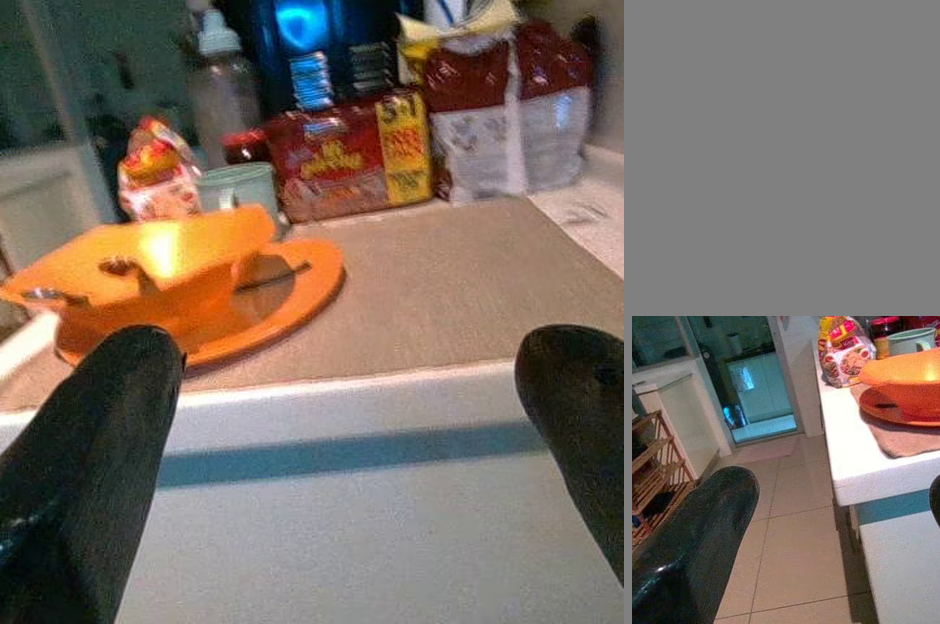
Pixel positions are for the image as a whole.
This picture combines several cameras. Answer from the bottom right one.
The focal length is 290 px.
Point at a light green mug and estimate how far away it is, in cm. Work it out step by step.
Pixel: (911, 339)
Edges: (888, 345), (934, 337)
Span in the image = √((934 - 888)² + (345 - 337)²) = 47 px
Real span ≈ 7.5 cm
Distance from the camera = focal length × real span / span in the image = 290 × 7.5 / 47 = 46.3 cm
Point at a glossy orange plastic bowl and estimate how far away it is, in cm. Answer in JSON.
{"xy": [933, 373], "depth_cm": 40.5}
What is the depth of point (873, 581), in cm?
36.8
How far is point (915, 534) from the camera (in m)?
0.332
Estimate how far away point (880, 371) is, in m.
0.397
